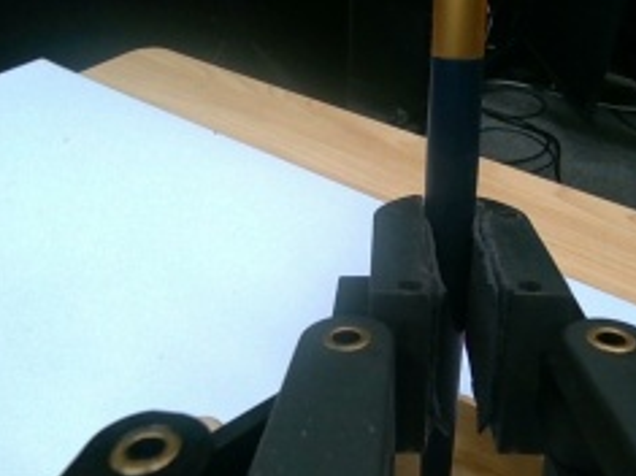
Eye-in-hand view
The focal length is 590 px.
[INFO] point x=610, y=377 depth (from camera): 61 mm
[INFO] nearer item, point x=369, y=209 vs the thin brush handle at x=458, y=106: The thin brush handle at x=458, y=106
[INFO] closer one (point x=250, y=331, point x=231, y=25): Point x=250, y=331
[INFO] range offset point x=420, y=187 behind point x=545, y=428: 284 mm
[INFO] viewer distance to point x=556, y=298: 75 mm
